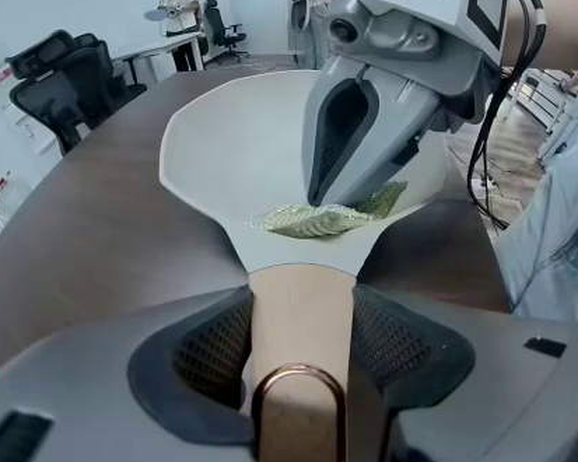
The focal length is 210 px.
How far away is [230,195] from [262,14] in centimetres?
518.5

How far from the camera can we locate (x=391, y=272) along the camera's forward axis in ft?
0.658

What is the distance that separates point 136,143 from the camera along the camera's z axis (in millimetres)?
349

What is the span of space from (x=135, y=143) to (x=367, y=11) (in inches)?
17.82

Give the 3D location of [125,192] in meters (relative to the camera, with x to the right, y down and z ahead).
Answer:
(-0.251, -0.048, 0.278)

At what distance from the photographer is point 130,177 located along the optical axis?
11.64 inches

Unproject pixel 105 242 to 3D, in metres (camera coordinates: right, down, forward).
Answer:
(-0.236, 0.026, 0.233)

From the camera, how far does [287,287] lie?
0.100 m

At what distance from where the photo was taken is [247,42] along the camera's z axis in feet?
11.569

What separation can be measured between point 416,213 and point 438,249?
5.2cm

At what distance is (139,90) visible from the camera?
1468 millimetres

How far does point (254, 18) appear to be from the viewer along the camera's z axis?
3.080m

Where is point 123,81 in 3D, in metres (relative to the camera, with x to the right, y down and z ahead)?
(-1.217, -0.995, 1.062)

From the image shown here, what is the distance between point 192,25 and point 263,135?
9.421ft

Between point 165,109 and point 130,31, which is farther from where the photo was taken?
point 130,31

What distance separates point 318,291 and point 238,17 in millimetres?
5559

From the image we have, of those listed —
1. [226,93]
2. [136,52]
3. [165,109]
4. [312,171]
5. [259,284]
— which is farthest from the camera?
[136,52]

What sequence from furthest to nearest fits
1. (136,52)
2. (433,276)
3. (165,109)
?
(136,52) > (165,109) > (433,276)

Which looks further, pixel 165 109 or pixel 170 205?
pixel 165 109

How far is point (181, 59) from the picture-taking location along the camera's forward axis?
1.923 metres

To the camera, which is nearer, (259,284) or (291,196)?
(259,284)

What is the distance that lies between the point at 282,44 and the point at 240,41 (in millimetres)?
932

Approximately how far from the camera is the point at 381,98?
3.82 inches
